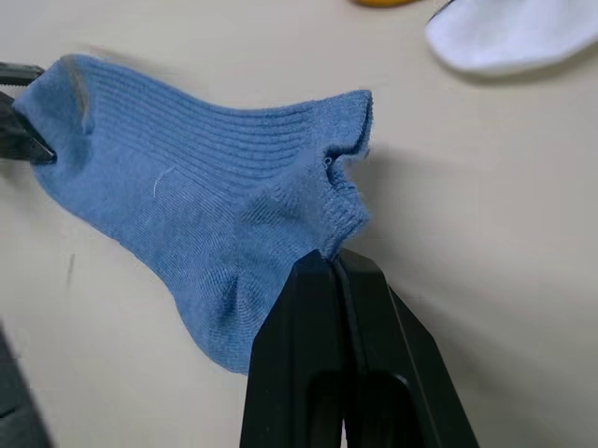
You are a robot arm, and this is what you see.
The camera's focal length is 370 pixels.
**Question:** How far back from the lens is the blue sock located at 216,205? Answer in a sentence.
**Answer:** In camera coordinates, the blue sock located at 216,205 has a depth of 0.142 m.

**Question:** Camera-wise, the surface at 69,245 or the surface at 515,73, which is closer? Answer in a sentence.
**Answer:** Of the surface at 515,73 and the surface at 69,245, the one nearer the lens is the surface at 515,73.

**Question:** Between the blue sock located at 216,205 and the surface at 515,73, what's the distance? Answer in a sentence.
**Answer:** The distance from the blue sock located at 216,205 to the surface at 515,73 is 0.135 m.

